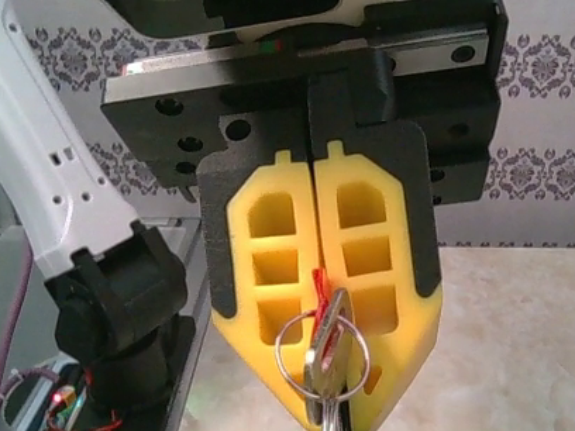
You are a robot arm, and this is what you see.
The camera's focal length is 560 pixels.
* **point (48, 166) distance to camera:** 36 cm.
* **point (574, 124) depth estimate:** 66 cm.
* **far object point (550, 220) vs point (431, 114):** Point (550, 220).
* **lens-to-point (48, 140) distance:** 37 cm.
